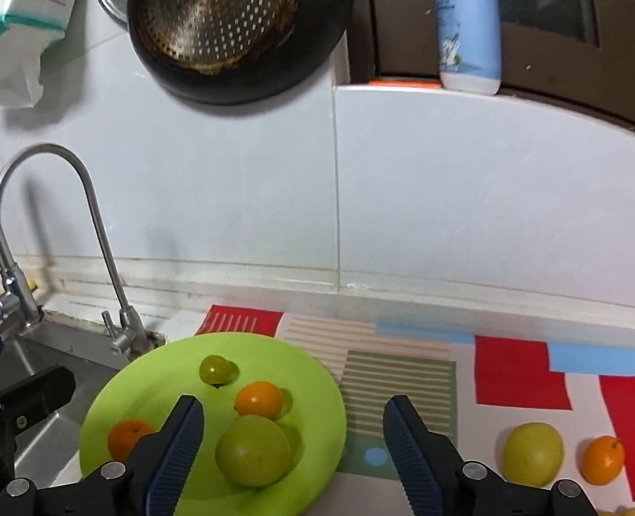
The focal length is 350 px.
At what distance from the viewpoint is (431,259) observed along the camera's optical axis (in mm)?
341

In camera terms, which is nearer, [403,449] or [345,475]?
[403,449]

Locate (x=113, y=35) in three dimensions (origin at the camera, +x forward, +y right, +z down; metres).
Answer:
(0.300, -0.228, -0.274)

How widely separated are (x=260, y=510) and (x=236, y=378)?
0.14 metres

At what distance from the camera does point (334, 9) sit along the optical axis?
0.794 feet

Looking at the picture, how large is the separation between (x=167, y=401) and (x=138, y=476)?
0.24 metres

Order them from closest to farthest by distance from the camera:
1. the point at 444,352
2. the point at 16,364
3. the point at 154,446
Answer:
the point at 154,446 < the point at 444,352 < the point at 16,364

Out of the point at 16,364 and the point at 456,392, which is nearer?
the point at 456,392

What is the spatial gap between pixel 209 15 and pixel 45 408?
0.30m

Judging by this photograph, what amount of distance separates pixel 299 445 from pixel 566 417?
245 millimetres

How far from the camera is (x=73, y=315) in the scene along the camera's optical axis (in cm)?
43.5

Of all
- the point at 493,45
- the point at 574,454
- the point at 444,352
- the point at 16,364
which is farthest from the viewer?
the point at 16,364

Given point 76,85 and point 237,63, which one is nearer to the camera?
point 237,63

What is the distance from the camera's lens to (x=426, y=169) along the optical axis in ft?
1.00

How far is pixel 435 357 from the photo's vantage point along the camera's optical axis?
1.045 ft

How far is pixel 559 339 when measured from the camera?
1.015 feet

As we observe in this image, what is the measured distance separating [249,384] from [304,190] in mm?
190

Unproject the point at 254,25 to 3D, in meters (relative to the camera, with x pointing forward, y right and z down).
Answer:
(0.240, -0.046, -0.194)

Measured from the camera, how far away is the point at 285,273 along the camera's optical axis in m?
0.39

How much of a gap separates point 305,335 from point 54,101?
46.7 centimetres

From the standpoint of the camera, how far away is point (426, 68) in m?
0.32

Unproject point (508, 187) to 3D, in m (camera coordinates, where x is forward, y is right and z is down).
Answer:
(0.289, 0.178, -0.070)

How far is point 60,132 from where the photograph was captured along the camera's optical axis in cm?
37.5
